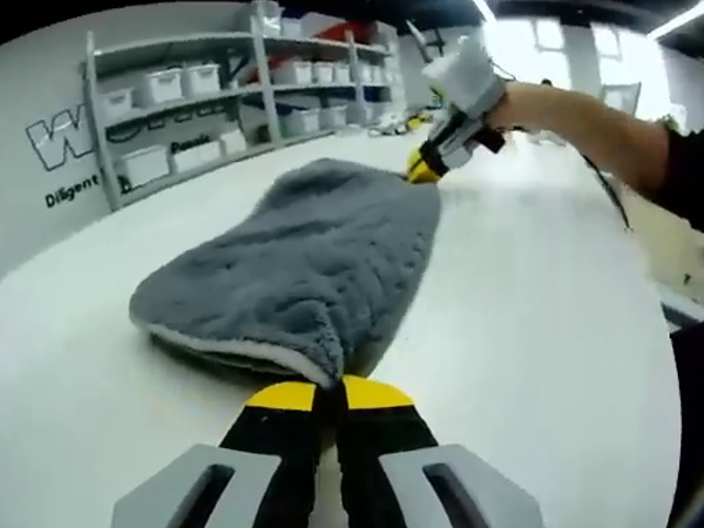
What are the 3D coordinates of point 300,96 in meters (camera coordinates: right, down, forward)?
(-0.637, -2.189, 3.347)

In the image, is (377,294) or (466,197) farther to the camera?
(466,197)

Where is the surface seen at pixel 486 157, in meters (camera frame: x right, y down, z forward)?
(0.288, -0.218, 0.541)

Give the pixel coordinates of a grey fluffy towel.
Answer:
(304, 257)

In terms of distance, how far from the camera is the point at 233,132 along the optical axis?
2357mm

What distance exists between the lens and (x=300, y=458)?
0.07m

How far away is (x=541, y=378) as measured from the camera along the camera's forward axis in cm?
11.1

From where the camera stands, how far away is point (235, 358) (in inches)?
5.25

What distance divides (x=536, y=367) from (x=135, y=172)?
2.44 metres

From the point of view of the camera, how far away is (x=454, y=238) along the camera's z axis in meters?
0.25

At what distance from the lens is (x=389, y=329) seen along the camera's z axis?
6.18 inches

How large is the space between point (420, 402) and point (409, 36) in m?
6.66

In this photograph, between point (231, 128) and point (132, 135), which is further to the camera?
point (231, 128)

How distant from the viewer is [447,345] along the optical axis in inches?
5.67

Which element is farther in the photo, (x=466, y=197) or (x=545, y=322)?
(x=466, y=197)

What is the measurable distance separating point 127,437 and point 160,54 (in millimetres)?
2726

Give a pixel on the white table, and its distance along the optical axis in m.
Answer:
(538, 333), 0.136 m

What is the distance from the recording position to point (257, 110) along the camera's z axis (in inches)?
110.78

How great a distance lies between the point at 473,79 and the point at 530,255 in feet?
0.58
